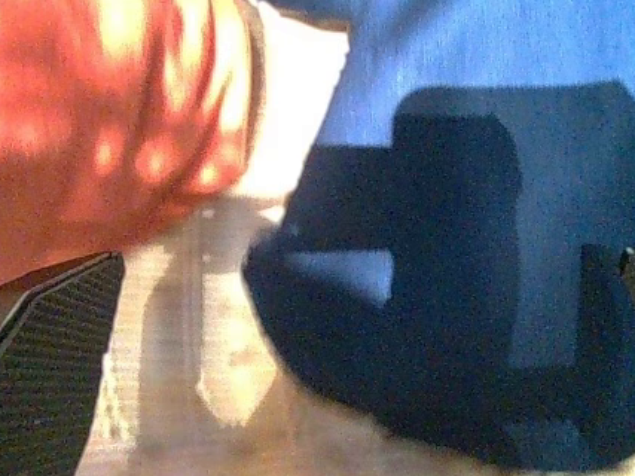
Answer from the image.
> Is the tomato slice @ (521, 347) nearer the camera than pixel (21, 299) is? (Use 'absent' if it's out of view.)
absent
